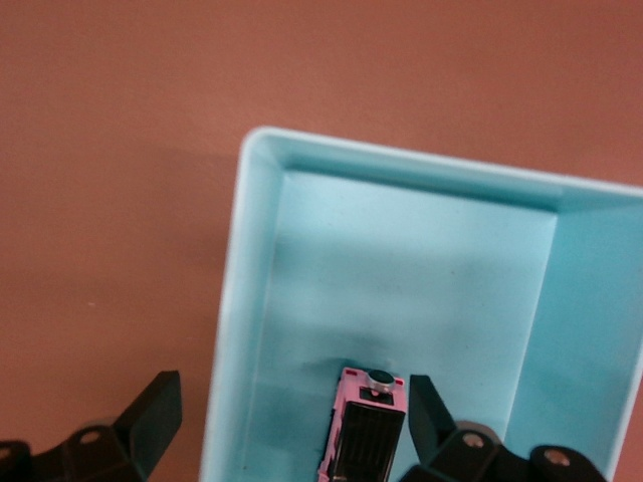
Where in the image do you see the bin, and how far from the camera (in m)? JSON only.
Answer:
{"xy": [239, 302], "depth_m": 0.236}

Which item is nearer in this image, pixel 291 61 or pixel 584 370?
pixel 584 370

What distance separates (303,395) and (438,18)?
31.6cm

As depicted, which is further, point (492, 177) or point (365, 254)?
point (365, 254)

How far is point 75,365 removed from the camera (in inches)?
12.93

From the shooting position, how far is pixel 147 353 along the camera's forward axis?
32.6cm

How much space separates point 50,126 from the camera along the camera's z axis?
30.6 centimetres

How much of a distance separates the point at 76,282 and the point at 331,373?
224mm

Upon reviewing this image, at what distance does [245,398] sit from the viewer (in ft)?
1.007

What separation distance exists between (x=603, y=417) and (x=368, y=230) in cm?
19.2

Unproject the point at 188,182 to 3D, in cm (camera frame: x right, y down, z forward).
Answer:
(-10.8, -4.8, 30.8)

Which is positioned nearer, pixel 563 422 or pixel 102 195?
pixel 563 422

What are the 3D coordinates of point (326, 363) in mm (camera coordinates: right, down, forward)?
(2, 100, 322)

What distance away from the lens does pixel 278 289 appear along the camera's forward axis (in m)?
0.316

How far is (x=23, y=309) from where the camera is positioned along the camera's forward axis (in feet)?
1.063

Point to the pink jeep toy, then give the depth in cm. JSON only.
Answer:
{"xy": [364, 433], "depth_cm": 27.1}

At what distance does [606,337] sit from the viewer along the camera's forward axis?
0.239 m

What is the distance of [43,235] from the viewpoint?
0.316 meters

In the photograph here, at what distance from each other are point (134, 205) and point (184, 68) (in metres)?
0.114
